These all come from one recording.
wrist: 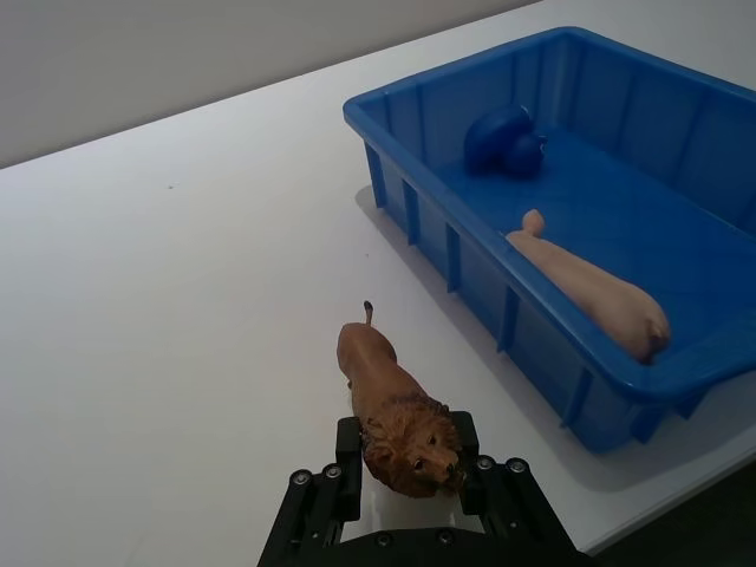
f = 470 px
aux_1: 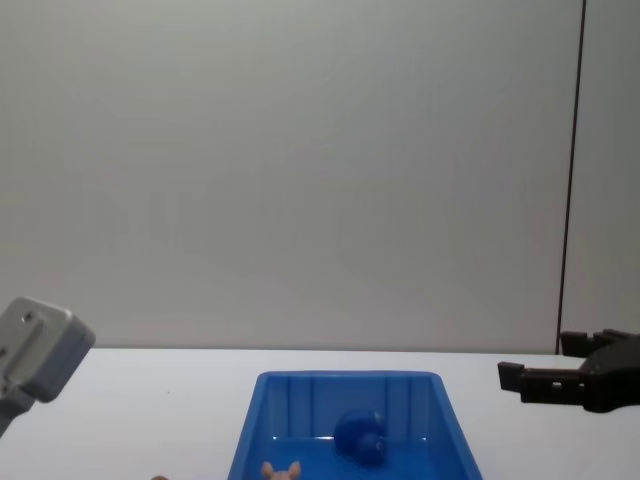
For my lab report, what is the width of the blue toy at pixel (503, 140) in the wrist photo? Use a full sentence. Edge to edge, the blue toy at pixel (503, 140) in the wrist photo spans 5.1 centimetres.
